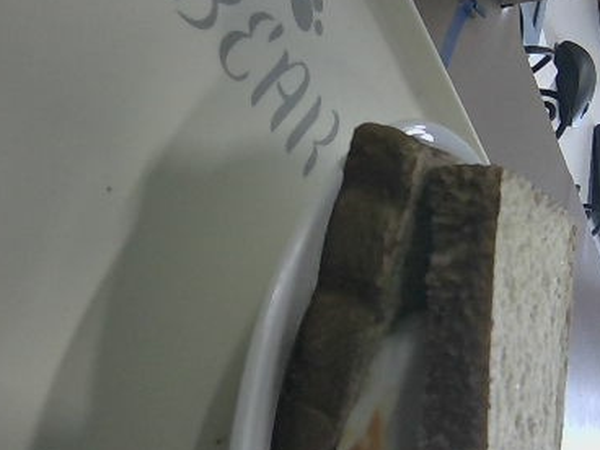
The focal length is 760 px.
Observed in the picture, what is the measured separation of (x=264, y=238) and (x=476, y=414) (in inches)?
2.97

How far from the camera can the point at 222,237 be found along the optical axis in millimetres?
195

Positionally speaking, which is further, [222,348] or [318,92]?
[318,92]

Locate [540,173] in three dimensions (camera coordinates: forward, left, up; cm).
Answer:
(45.2, -14.3, 3.1)

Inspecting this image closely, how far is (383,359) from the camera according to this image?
175 millimetres

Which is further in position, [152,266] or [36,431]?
[152,266]

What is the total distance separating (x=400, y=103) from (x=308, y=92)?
6.7 centimetres

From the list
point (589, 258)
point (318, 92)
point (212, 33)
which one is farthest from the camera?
point (589, 258)

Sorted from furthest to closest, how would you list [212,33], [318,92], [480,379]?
[318,92] → [212,33] → [480,379]

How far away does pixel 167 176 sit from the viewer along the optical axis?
0.583 feet

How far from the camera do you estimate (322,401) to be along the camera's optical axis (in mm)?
175

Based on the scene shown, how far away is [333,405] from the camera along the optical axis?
6.84 inches

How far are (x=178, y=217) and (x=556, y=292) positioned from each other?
11.2cm

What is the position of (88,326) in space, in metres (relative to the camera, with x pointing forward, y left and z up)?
(0.158, 0.043, -0.021)

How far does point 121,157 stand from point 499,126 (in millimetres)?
268

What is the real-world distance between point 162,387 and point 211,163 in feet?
0.181

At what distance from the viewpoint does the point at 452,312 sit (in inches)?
6.66

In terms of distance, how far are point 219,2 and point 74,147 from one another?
2.52 inches

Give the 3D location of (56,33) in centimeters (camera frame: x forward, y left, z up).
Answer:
(15.0, 4.9, 3.9)

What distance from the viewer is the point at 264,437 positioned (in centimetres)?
17.1

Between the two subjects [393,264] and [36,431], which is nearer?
[36,431]

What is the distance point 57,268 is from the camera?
0.151m

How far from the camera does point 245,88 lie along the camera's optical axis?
204 mm
